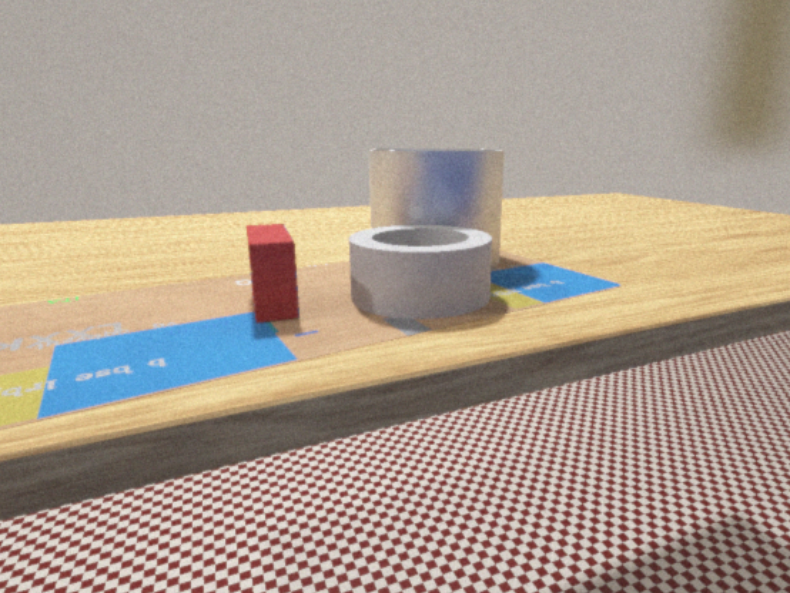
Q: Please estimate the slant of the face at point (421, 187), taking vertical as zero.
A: 0 deg
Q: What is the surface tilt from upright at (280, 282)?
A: 0 deg
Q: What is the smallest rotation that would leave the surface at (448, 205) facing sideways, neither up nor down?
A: 0 deg
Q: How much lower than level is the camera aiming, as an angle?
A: 18 deg
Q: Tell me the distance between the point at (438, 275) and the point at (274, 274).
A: 4.3 inches
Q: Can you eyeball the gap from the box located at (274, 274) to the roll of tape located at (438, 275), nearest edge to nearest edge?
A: 1.6 inches
